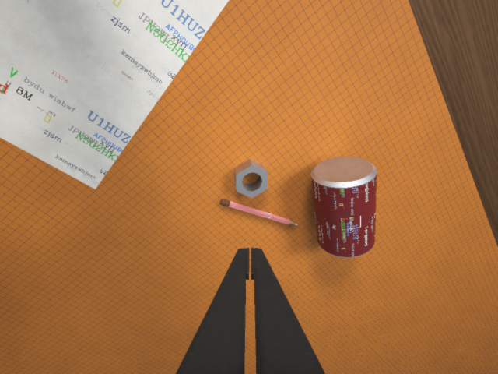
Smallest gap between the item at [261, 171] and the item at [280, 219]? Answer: 2.1 centimeters
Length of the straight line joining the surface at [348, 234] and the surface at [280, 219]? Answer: 9.3 centimeters
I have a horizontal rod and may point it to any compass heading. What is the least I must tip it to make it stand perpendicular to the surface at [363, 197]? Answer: 79°
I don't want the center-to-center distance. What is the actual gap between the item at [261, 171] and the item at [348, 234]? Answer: 5.2 centimeters
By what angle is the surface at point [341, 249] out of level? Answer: 33°
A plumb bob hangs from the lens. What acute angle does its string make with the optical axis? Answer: 28°
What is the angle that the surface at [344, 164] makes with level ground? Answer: 90°
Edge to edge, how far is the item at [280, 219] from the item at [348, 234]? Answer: 2.7 centimeters
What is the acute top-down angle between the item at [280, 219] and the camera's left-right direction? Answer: 24°
